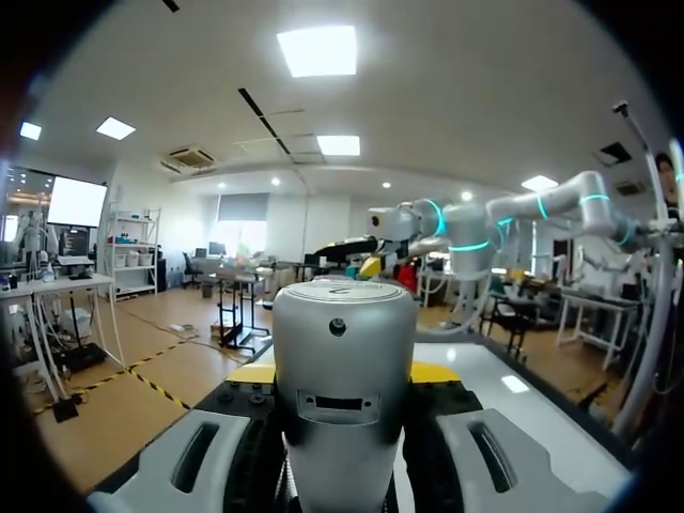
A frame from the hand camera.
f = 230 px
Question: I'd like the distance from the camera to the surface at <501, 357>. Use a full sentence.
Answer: The camera is separated from the surface at <501, 357> by 0.47 metres.

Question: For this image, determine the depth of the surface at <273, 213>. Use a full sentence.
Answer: Looking through the camera, the surface at <273, 213> is about 4.72 metres away.

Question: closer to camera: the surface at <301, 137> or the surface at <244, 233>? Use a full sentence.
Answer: Comparing the surface at <301, 137> and the surface at <244, 233>, the smaller distance from the camera belongs to the surface at <301, 137>.

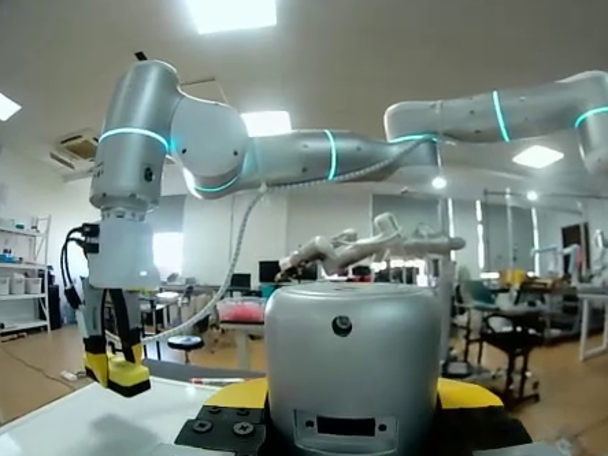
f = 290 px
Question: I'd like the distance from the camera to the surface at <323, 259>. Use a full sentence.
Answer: The camera is separated from the surface at <323, 259> by 1.53 metres.

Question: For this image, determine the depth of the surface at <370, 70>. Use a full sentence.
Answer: Looking through the camera, the surface at <370, 70> is about 2.19 metres away.

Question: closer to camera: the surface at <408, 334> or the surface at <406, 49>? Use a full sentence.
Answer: Comparing the surface at <408, 334> and the surface at <406, 49>, the smaller distance from the camera belongs to the surface at <408, 334>.

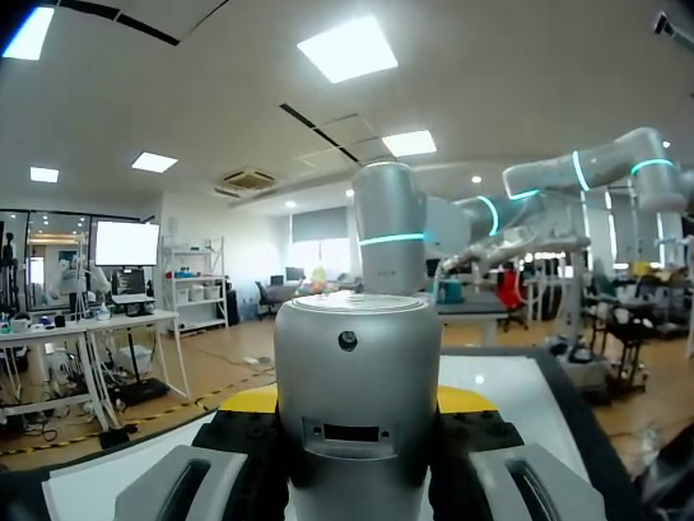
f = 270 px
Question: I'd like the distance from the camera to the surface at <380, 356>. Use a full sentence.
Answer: The camera is separated from the surface at <380, 356> by 0.07 metres.

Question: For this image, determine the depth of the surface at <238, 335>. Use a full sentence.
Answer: Looking through the camera, the surface at <238, 335> is about 4.10 metres away.

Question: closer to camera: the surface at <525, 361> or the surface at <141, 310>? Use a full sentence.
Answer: Comparing the surface at <525, 361> and the surface at <141, 310>, the smaller distance from the camera belongs to the surface at <525, 361>.

